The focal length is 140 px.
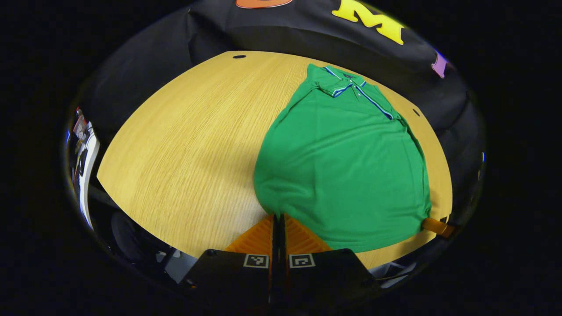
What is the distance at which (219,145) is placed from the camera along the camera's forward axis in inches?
6.83

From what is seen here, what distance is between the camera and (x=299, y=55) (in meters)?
0.45

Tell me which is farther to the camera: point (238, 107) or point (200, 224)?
point (238, 107)

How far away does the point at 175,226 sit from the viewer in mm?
113

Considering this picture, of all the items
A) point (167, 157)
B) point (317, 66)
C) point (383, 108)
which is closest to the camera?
point (167, 157)

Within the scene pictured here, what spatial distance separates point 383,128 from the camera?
23.3 cm

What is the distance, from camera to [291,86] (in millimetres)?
269

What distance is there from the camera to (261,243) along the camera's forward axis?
0.09 metres

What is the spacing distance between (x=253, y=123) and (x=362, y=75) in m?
0.60

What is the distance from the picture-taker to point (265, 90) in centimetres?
24.8

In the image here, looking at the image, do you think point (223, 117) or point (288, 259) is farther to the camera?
point (223, 117)

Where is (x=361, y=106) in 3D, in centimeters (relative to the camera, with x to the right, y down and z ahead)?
(18.4, -13.8, 26.0)

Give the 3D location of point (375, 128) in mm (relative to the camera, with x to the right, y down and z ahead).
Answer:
(187, -70, 226)

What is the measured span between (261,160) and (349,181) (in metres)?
0.12

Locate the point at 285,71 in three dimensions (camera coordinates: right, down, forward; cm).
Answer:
(1.4, -28.0, 31.6)

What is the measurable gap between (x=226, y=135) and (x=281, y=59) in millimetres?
430

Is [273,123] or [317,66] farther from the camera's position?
[317,66]

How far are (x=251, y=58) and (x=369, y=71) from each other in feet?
1.69

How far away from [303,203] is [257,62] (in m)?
0.47

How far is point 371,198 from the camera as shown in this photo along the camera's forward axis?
155mm

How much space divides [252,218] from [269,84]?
0.29 metres

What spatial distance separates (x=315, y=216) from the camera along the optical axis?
0.14 metres

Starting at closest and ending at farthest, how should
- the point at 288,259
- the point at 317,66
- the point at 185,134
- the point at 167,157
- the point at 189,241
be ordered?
the point at 288,259 → the point at 189,241 → the point at 167,157 → the point at 185,134 → the point at 317,66
